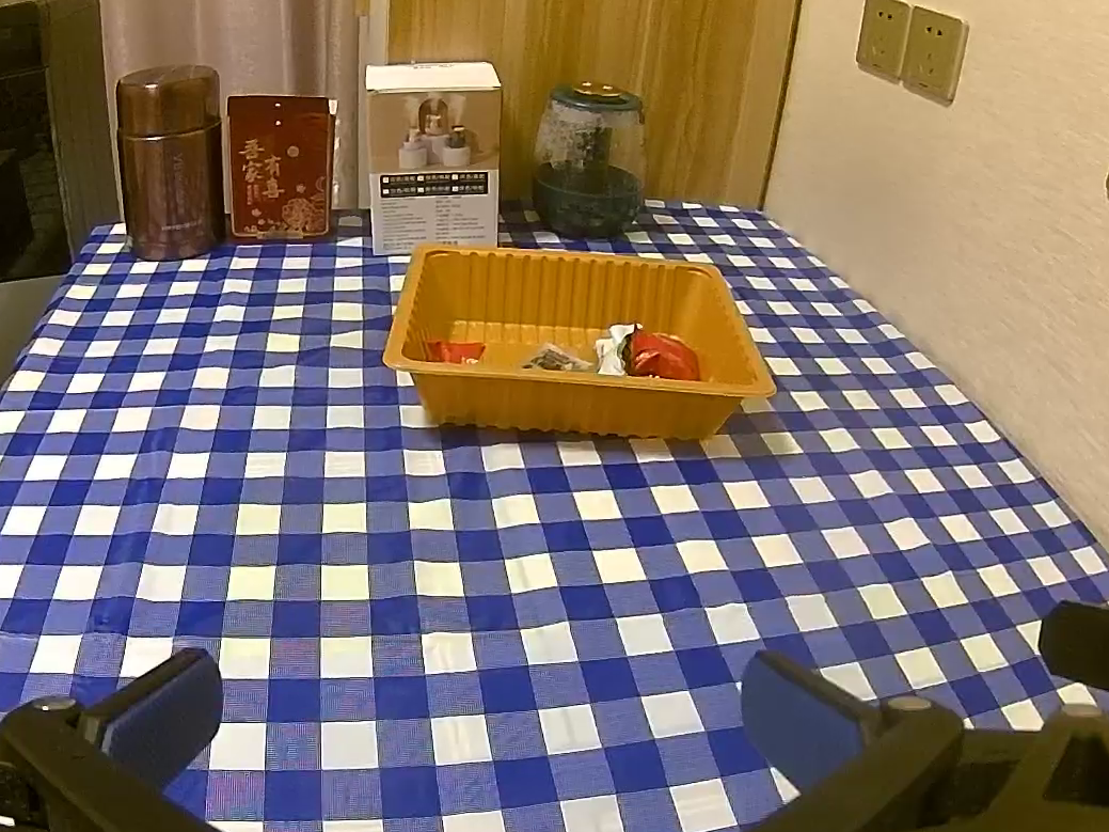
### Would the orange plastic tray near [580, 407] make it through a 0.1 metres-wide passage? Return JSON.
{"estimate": false}

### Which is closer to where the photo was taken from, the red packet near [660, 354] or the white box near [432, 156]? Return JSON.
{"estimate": "red packet"}

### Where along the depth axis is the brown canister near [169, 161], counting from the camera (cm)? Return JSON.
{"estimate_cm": 71.4}

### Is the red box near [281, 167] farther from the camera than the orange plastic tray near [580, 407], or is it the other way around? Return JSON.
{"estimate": "red box"}

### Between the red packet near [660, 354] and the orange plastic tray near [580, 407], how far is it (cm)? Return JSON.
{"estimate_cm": 10.6}

